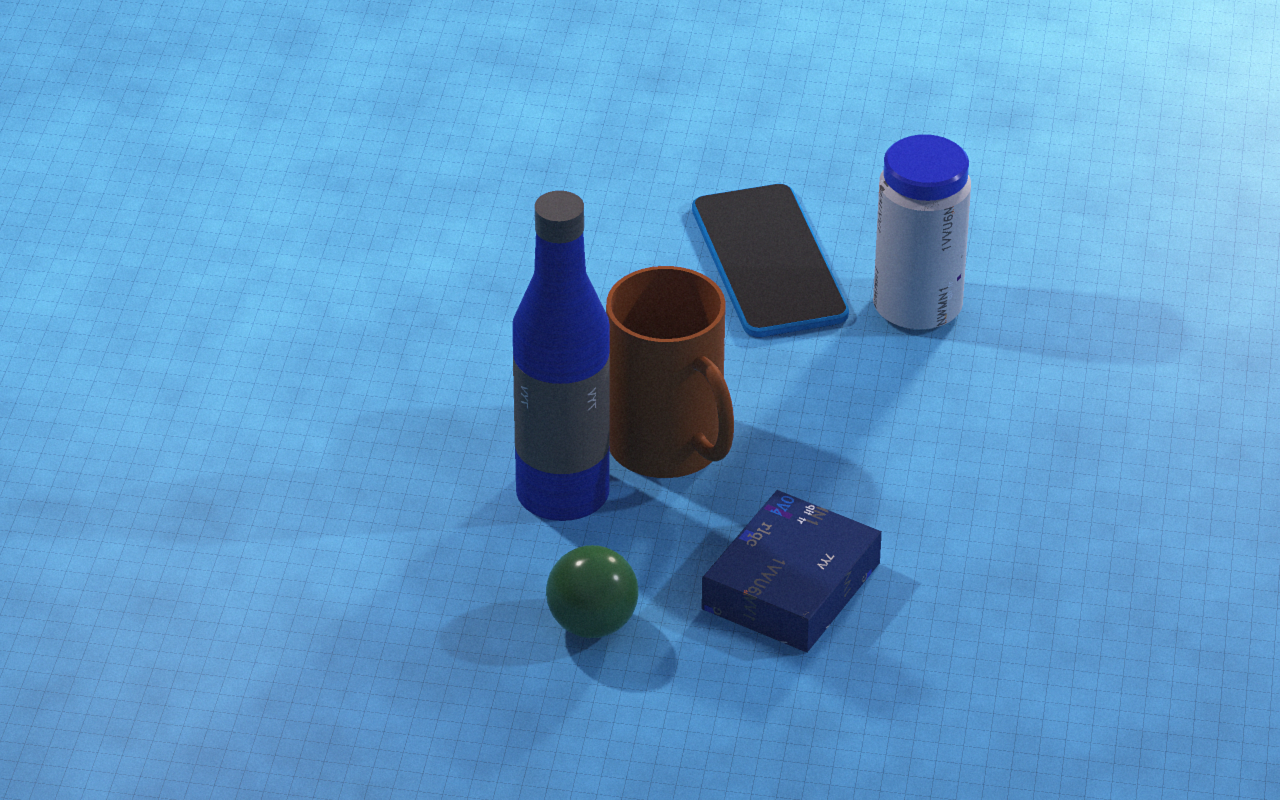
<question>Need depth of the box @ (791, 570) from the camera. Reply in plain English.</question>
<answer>The box @ (791, 570) is at a depth of 2.56 metres.</answer>
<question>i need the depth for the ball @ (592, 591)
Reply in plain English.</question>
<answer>Looking through the camera, the ball @ (592, 591) is about 2.51 metres away.</answer>
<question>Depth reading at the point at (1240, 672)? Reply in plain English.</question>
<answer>The point at (1240, 672) appears at a camera distance of 2.53 metres.</answer>
